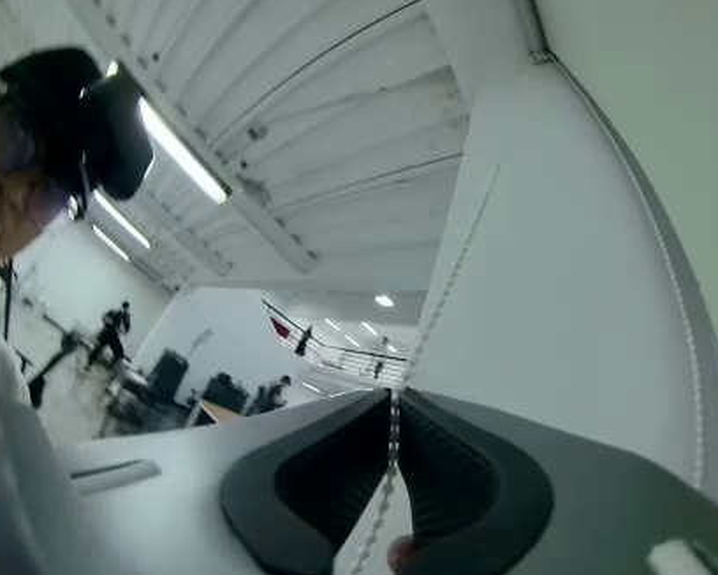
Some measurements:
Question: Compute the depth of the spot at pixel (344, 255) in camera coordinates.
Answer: 222 centimeters.

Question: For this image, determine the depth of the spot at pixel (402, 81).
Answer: 91 centimeters.

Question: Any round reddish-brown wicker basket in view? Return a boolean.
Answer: False

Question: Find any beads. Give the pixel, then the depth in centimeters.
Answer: (395, 431), 10 centimeters

